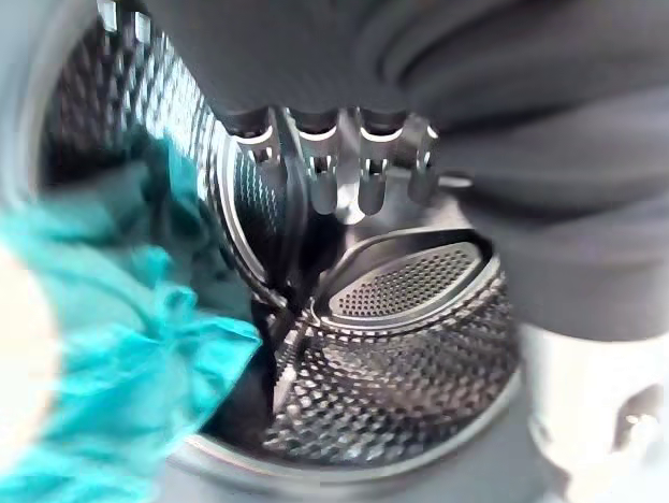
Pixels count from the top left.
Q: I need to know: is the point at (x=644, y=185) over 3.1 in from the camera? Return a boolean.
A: false
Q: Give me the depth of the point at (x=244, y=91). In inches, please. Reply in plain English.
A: It's 2.6 in away.
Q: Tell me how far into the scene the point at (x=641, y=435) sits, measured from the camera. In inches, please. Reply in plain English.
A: I'd say 2.5 in.
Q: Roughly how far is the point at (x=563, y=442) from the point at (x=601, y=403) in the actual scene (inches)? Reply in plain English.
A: Roughly 0.6 in.
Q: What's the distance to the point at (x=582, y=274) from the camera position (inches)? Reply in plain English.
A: 2.0 in from the camera.
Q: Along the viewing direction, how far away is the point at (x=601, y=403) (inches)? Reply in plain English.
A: It's 2.5 in away.
